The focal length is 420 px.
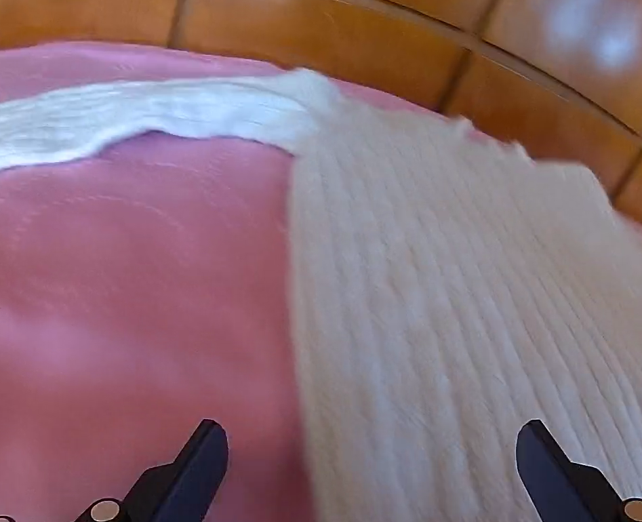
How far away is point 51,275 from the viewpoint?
0.548 feet

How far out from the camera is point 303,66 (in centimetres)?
54.5

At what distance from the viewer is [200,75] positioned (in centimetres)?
42.6

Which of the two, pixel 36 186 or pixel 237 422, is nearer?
pixel 237 422

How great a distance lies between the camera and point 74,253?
0.18m

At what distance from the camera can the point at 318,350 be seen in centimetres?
17.4

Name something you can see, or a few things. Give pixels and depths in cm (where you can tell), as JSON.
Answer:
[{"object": "white ribbed knit sweater", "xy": [462, 325]}, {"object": "pink blanket", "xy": [55, 339], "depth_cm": 14.3}]

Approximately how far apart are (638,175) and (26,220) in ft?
2.84

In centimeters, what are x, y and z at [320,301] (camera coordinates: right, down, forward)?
(0.0, 1.9, 19.6)

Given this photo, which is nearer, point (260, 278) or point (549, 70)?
point (260, 278)

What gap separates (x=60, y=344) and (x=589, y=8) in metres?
0.71

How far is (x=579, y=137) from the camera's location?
0.58 m

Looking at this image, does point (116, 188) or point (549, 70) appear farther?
point (549, 70)

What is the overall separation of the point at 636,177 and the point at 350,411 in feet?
2.51

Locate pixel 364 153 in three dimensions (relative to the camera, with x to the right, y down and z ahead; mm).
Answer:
(33, -87, 329)

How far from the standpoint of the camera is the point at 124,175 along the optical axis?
9.65 inches

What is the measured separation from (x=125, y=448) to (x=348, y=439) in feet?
0.27

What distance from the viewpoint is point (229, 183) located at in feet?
0.89
